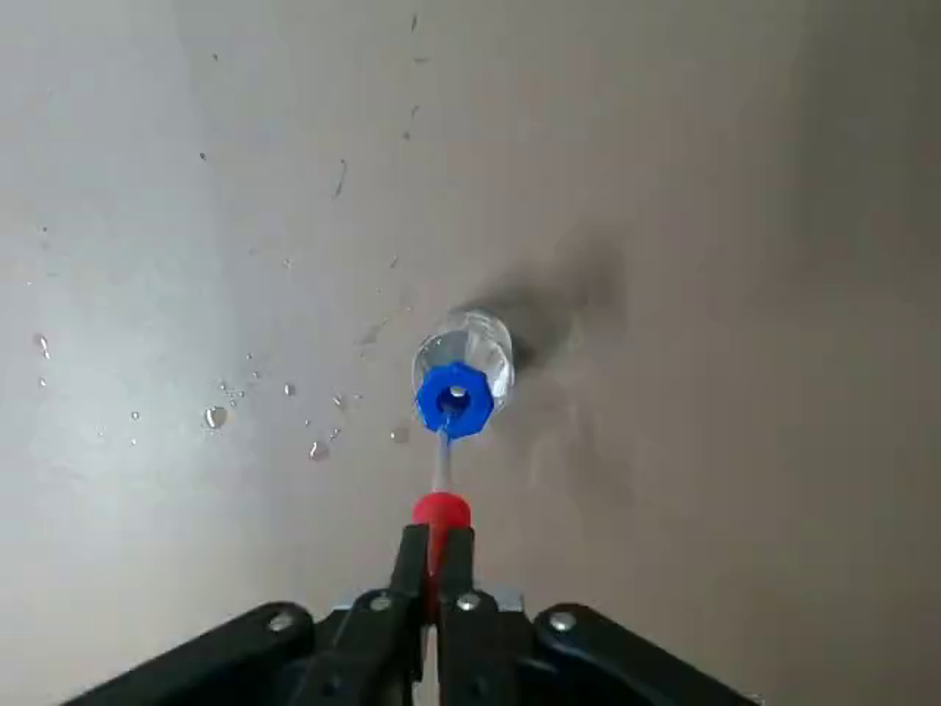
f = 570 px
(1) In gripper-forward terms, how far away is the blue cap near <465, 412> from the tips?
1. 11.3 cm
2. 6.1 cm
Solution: 1
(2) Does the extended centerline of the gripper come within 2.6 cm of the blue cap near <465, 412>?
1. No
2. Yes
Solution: 2
